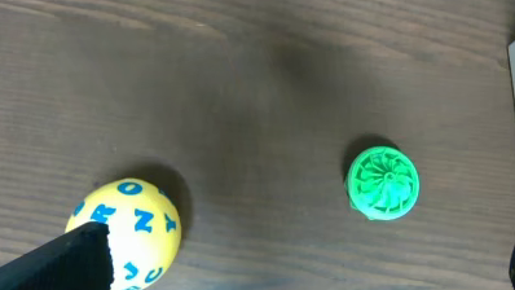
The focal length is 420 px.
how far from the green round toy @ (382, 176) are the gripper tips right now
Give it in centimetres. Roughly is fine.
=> Roughly 21 centimetres
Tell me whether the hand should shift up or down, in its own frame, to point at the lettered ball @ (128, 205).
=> Down
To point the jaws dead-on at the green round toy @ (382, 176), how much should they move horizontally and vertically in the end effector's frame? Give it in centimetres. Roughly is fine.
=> 5 centimetres to the right, 11 centimetres down
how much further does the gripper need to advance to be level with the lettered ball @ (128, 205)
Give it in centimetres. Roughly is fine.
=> Roughly 12 centimetres
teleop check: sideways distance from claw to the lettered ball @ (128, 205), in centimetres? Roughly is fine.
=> 10 centimetres to the left
